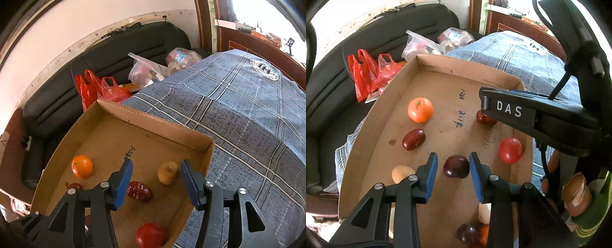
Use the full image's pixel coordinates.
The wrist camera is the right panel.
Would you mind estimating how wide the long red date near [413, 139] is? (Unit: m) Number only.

0.020

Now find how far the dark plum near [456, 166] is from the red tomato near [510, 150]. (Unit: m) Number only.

0.068

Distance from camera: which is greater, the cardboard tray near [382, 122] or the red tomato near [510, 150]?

cardboard tray

